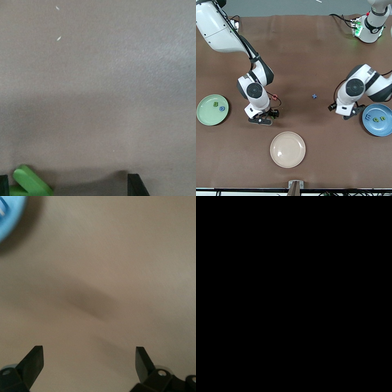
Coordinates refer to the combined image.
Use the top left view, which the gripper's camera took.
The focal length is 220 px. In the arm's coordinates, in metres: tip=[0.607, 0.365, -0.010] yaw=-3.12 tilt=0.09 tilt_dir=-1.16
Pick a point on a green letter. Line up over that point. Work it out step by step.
Green letter: pixel (27, 195)
Spot straight below the gripper: (68, 180)
Offset right in the image ≈ -0.026 m
Offset up in the image ≈ -0.005 m
Image right, in the arm's axes = (cos(yaw), sin(yaw)) = (cos(-3.12), sin(-3.12)) = (-1.000, -0.022)
Image up, in the arm's axes = (-sin(yaw), cos(yaw)) = (0.022, -1.000)
Move = offset right × image right + offset up × image up = -0.026 × (-1.000, -0.022) + (-0.005) × (0.022, -1.000) = (0.026, 0.006) m
Target = tip + move = (0.607, 0.365) + (0.026, 0.006) = (0.633, 0.371) m
Length of the move = √(0.026² + 0.006²) = 0.027 m
Lined up already (within 0.02 m)? 0.027 ≥ 0.02, so no
